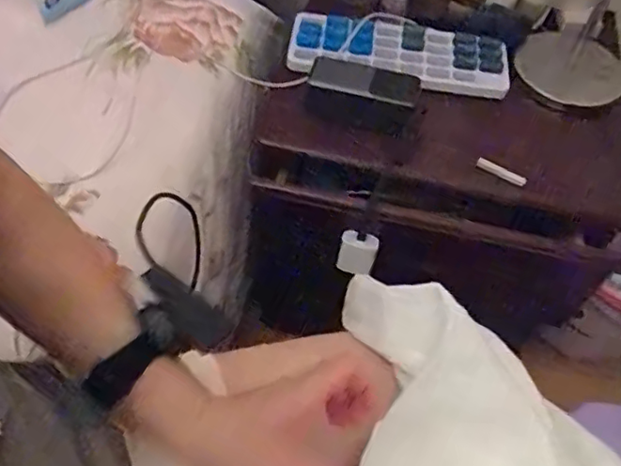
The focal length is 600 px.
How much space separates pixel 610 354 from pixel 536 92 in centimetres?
55.1

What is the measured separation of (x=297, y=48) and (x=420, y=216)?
0.268 meters

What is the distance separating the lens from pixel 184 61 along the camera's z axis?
74.1cm

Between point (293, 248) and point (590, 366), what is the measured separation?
684 mm

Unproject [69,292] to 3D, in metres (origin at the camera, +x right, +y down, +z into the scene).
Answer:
(-0.161, 0.040, 0.405)

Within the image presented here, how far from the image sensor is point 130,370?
0.408 meters

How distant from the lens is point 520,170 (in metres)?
0.710

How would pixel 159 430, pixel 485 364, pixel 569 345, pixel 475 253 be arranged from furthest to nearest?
pixel 569 345 > pixel 475 253 > pixel 485 364 > pixel 159 430

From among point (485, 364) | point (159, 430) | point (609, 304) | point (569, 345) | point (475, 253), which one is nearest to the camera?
point (159, 430)

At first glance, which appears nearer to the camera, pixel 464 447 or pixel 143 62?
pixel 464 447

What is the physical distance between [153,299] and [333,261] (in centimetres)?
35.3

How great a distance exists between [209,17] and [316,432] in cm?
57.8

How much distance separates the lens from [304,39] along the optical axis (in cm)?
80.9

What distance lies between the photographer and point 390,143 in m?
0.714

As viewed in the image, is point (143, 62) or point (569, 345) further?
point (569, 345)

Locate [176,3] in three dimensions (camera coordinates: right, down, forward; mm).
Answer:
(-177, -303, 798)

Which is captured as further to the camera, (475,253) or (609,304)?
(609,304)

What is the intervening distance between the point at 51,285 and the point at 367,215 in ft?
1.323

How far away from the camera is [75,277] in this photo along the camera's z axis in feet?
1.337

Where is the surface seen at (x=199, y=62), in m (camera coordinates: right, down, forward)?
(-0.137, -0.211, 0.749)

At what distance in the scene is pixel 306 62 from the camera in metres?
0.764

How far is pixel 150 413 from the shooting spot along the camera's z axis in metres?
0.407

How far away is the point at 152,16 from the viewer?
0.785m
